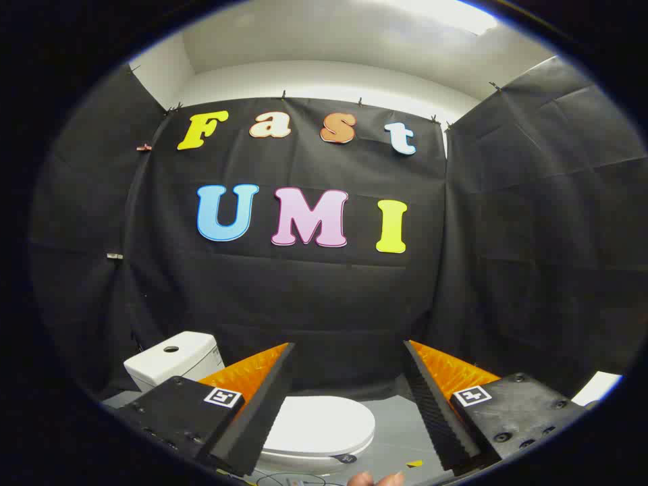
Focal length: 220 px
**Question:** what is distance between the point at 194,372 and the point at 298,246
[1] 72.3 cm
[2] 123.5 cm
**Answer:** 1

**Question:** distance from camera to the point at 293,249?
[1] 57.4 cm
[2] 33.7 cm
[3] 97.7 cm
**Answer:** 3

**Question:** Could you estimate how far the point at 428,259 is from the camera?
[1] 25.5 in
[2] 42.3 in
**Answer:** 2

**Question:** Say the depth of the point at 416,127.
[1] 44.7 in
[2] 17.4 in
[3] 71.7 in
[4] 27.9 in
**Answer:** 1

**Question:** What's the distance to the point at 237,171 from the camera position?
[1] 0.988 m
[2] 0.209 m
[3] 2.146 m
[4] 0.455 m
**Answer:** 1

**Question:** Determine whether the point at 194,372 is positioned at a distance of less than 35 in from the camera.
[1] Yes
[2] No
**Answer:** 1

